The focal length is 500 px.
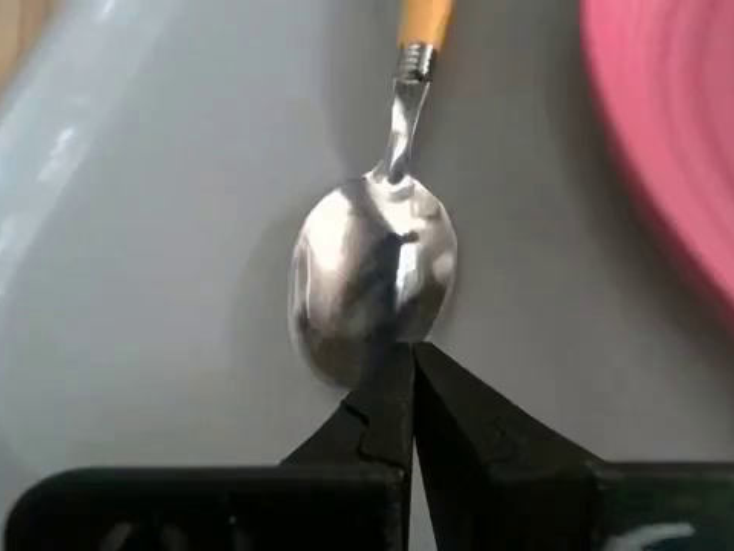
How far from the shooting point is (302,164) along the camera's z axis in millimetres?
153

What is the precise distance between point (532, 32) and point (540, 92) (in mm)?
25

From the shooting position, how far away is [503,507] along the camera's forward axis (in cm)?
5.3

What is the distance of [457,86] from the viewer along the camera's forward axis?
157 mm

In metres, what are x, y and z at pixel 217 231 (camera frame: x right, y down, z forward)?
(-0.044, -0.013, 0.148)

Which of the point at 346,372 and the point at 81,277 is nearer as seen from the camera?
the point at 346,372

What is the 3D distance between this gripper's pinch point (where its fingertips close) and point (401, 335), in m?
0.018

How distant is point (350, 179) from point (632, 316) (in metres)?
0.085

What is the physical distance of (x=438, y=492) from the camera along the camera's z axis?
8.1 centimetres

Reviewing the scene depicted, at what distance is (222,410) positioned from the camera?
12.8 centimetres

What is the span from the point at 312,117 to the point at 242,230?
0.044m

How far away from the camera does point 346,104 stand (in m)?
0.160

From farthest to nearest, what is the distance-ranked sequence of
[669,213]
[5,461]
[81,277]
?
[81,277] > [5,461] > [669,213]

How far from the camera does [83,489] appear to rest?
1.35 inches

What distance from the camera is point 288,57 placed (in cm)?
17.1

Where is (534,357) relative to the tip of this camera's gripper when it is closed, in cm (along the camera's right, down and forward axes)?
(3.1, 0.1, 1.5)

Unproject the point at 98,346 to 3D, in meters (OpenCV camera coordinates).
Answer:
(-0.075, 0.020, 0.138)

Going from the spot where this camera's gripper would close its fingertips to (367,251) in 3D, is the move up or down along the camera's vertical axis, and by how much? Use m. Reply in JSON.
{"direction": "up", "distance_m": 0.025}

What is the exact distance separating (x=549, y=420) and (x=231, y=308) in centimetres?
8.7

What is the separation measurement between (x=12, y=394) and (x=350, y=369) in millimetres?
94

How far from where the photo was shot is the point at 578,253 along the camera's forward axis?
132 mm

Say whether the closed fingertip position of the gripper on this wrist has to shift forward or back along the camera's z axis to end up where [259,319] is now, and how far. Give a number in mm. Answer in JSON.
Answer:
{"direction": "forward", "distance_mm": 27}

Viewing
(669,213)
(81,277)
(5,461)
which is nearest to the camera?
(669,213)

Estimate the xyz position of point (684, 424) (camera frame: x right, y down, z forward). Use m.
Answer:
(0.073, 0.035, 0.114)

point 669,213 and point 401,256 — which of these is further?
point 401,256

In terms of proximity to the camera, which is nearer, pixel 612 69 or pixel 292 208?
pixel 612 69

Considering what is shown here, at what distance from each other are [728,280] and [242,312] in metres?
0.114
